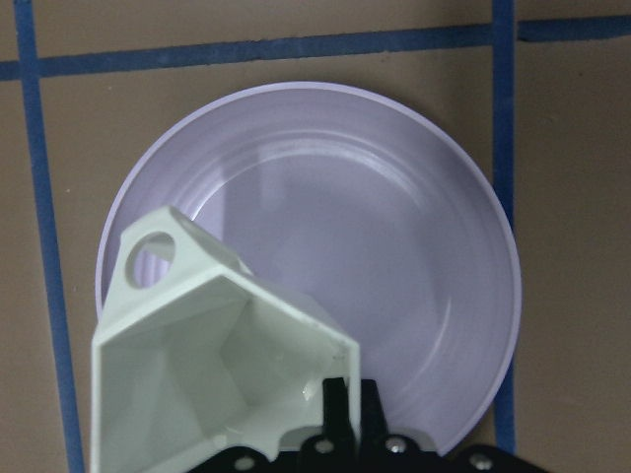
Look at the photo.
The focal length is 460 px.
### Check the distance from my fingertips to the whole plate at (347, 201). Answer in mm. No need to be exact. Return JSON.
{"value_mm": 99}

